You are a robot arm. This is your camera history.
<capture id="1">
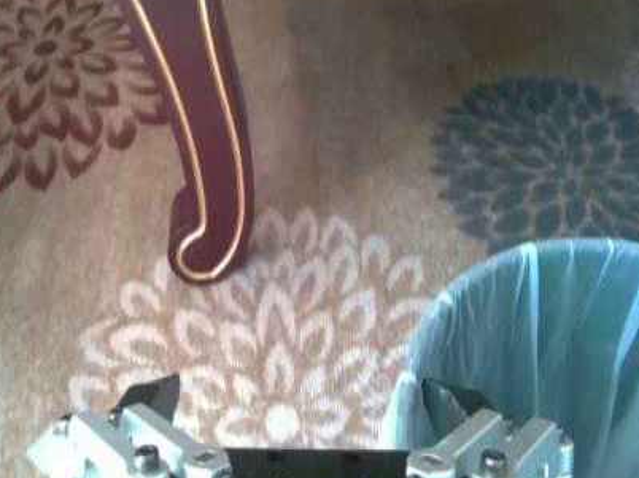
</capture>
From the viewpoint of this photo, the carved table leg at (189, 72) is 45 centimetres away.
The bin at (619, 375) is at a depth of 29 centimetres.
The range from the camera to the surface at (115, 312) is 57 centimetres.
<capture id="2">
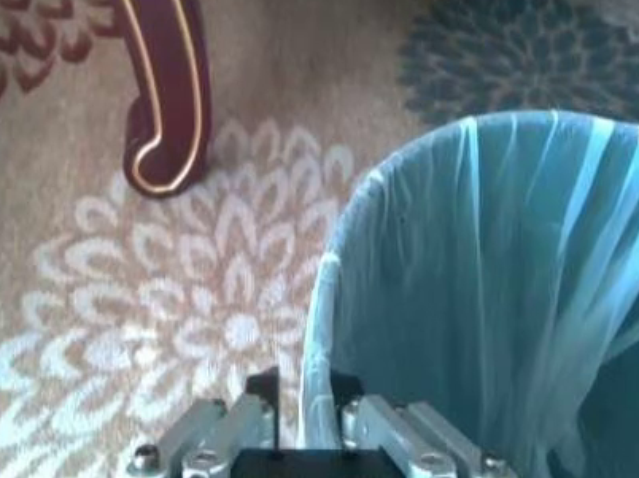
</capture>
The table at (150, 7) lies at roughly 44 centimetres from the camera.
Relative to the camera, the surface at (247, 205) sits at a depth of 57 centimetres.
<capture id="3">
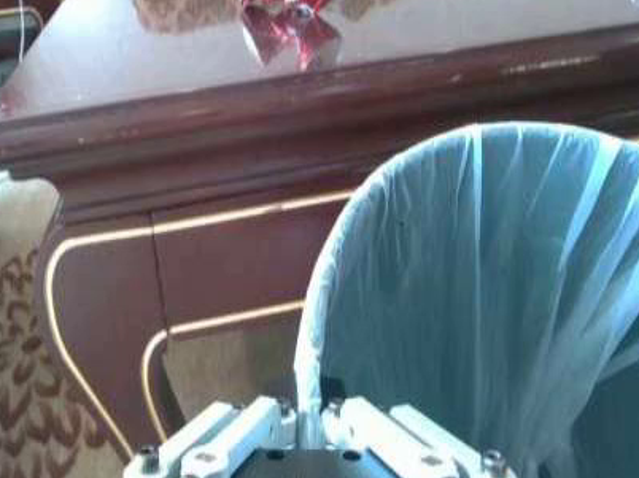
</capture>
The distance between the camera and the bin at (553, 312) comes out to 26 centimetres.
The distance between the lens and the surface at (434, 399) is 26 centimetres.
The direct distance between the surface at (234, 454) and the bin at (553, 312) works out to 18 centimetres.
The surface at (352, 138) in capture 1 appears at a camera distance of 76 centimetres.
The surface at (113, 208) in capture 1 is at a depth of 66 centimetres.
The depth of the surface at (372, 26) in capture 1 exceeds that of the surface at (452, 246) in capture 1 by 30 centimetres.
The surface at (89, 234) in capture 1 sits 63 centimetres from the camera.
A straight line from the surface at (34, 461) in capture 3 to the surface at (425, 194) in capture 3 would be 85 centimetres long.
